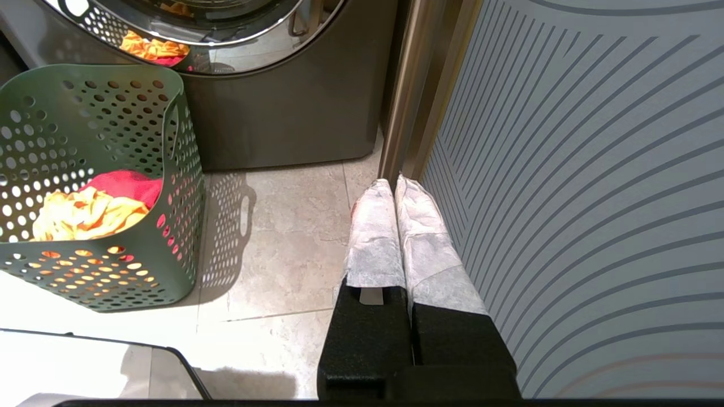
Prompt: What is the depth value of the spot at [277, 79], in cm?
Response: About 73.9 centimetres from the camera.

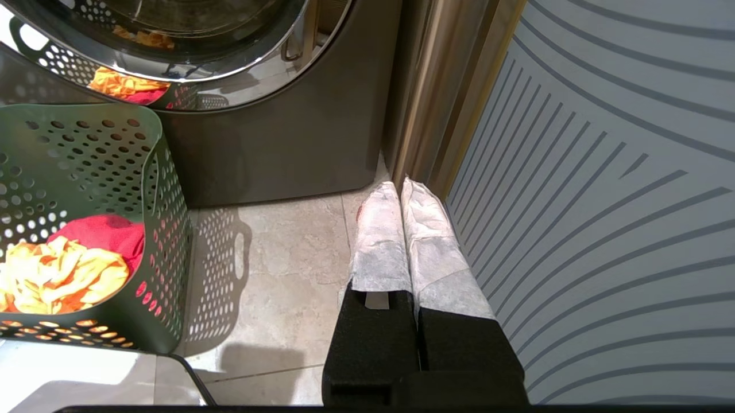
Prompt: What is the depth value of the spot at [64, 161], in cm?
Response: About 67.5 centimetres from the camera.

